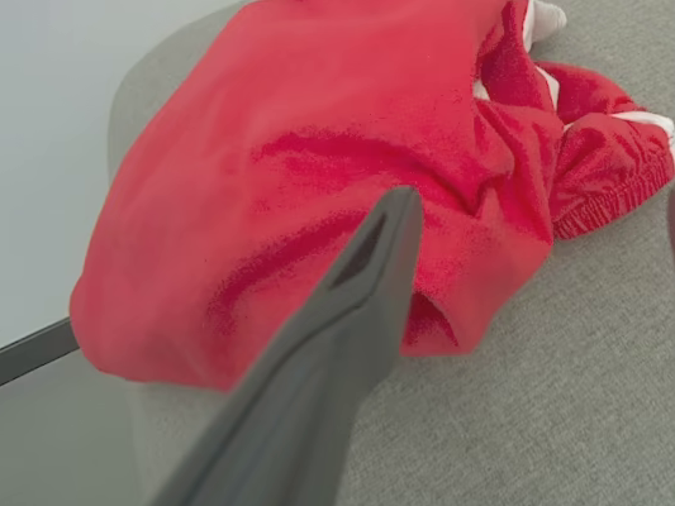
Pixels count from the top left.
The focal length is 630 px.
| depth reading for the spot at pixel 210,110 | 232 millimeters |
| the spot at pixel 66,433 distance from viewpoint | 726 millimeters |
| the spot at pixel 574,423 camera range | 204 millimeters |
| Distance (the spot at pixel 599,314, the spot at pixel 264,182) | 133 millimeters |
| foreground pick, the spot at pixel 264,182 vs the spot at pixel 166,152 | the spot at pixel 264,182 |
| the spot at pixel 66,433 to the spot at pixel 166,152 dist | 565 millimeters |
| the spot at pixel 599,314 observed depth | 230 millimeters |
